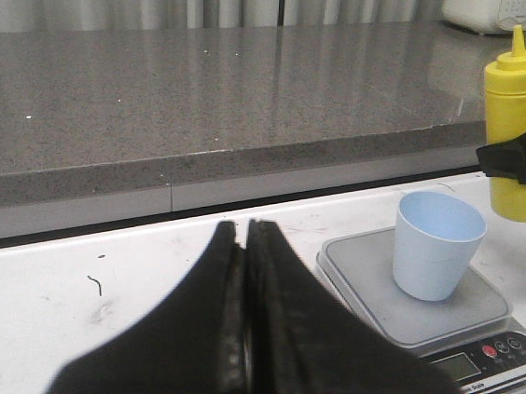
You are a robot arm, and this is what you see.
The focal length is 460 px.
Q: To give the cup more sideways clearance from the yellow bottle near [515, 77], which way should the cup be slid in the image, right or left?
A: Left.
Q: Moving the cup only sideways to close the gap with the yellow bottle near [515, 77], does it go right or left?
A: Right.
